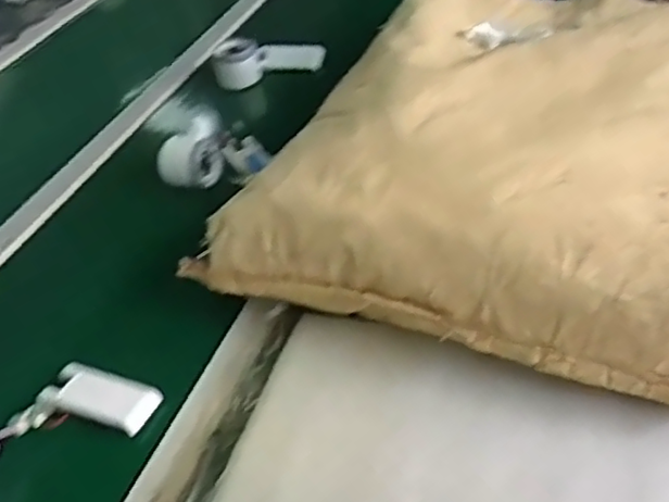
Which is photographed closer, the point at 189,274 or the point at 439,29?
the point at 189,274

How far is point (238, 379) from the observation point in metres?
0.599

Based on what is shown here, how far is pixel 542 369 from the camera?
1.693 ft

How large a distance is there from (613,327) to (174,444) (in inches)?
13.95

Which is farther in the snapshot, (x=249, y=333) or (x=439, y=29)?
(x=439, y=29)

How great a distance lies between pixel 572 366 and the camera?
51.0cm

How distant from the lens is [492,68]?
25.58 inches

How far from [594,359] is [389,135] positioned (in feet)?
0.814

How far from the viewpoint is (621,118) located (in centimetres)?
56.3

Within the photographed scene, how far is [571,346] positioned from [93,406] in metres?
0.397

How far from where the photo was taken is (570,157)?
20.50 inches

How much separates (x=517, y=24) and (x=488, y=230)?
0.522m

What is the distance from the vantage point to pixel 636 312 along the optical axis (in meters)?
0.482

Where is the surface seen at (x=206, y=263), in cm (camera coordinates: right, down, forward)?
(-11.6, 1.2, 63.4)

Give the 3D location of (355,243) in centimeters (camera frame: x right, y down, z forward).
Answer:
(1.7, -0.5, 54.9)

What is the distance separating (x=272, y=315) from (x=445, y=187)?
21.4 centimetres

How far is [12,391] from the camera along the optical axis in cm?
79.3

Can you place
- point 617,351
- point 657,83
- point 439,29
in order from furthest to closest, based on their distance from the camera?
point 439,29, point 657,83, point 617,351

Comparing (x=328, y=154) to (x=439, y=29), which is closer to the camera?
(x=328, y=154)

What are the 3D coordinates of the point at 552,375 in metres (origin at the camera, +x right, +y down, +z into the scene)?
(0.167, 0.095, 0.514)

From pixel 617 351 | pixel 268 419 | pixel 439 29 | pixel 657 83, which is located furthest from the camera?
pixel 439 29

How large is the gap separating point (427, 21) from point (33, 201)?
505mm

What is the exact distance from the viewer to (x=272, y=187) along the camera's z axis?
1.946 ft
